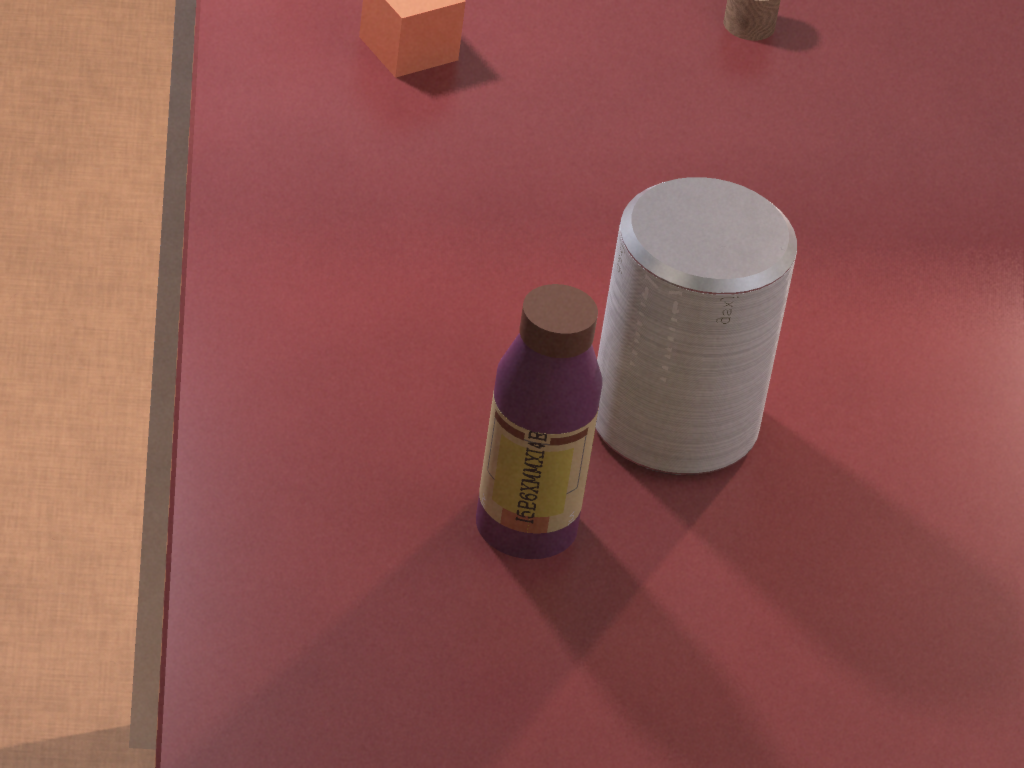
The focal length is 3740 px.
Estimate the camera's range to the bottle at (541, 427). I need it in meters. Leave out the unit. Answer: 1.50
How far away from the viewer does the block at (412, 32) sit? I need it in meters. Leave out the unit. Answer: 1.77
How do the spot at pixel (50, 278) and the can at (692, 324) compare, which is closer to the camera? Answer: can at (692, 324)
Find the depth of the spot at pixel (690, 278). I need it in meters. Leave out the unit. Answer: 1.52
What's the depth of the spot at pixel (603, 572) in this frame? I need it in meters. Leave out the unit. Answer: 1.55
distance camera the spot at pixel (765, 377)
I need it in meters. Leave out the unit. Answer: 1.58
